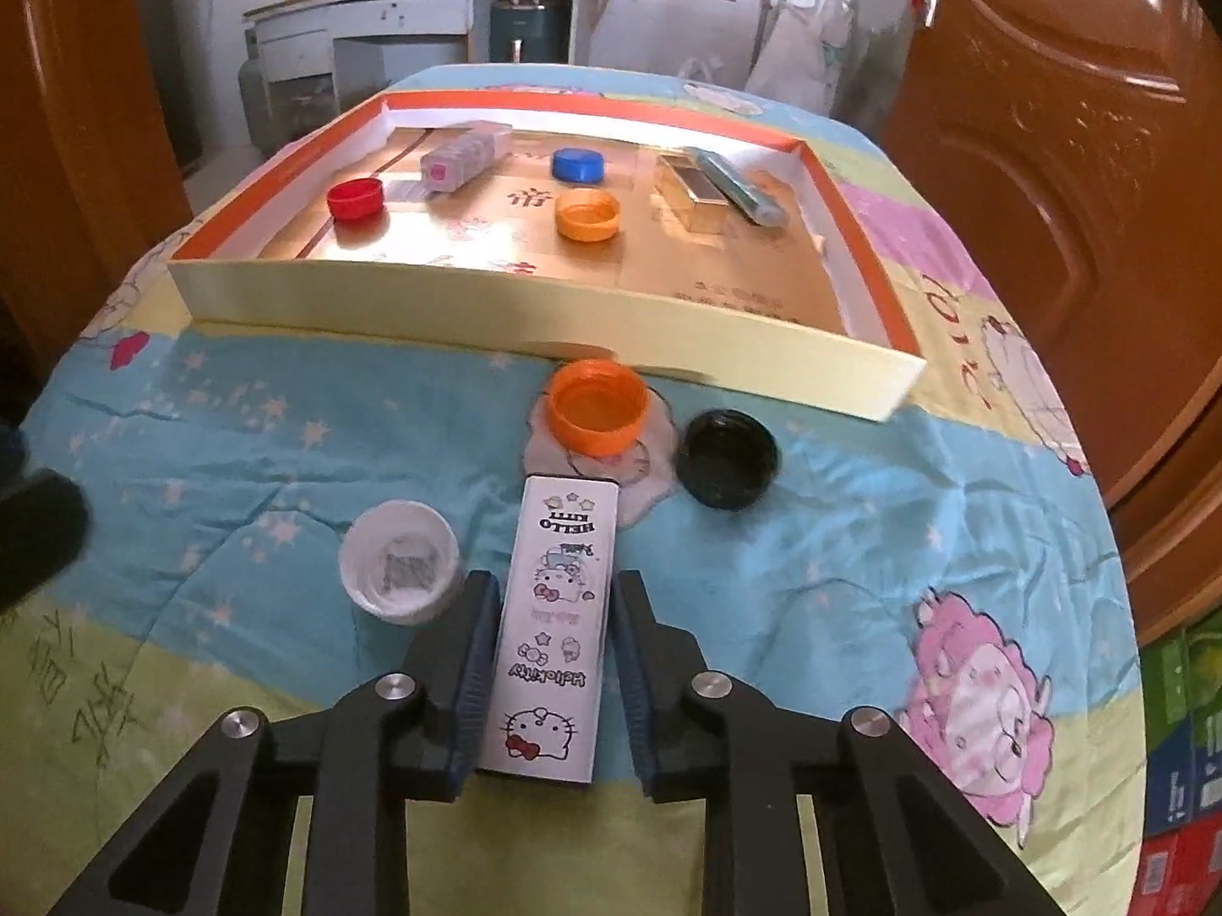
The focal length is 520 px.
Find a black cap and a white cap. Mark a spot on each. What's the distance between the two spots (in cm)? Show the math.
Black cap: at (728, 458), depth ≈ 14.8 cm
White cap: at (400, 560), depth ≈ 12.7 cm
Difference in the image plane ≈ 9.3 cm
Depth difference = 14.8 - 12.7 = 2.1 cm
Distance = √(difference in the image plane² + depth difference²) = √(9.3² + 2.1²) = 9.5 cm
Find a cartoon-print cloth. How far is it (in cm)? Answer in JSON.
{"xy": [231, 423], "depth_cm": 15.6}
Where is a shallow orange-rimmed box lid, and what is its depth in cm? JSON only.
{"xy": [865, 370], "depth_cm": 15.4}
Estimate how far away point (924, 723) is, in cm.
10.6
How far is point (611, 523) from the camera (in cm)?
13.0
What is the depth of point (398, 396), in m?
0.166
